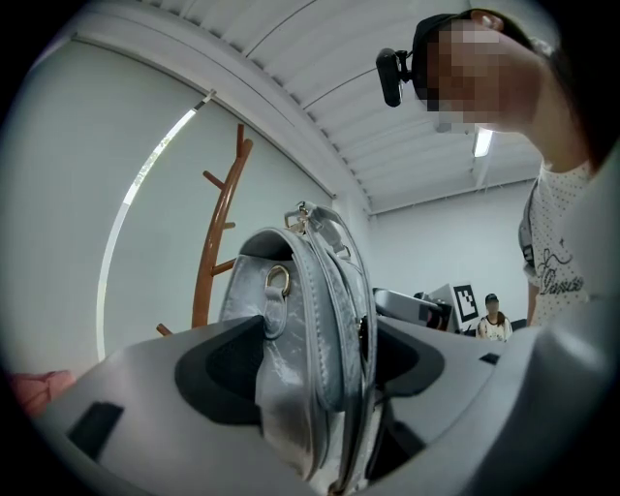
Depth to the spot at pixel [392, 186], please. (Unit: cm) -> Depth: 209.6 cm.
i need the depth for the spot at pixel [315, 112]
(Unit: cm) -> The depth is 111.9 cm.
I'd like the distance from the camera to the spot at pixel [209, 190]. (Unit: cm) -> Maybe 68.1 cm.
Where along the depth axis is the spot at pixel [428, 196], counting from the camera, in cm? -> Its depth is about 197.8 cm.
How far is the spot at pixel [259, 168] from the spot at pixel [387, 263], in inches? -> It's about 87.0 in.
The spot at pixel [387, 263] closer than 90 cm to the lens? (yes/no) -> No
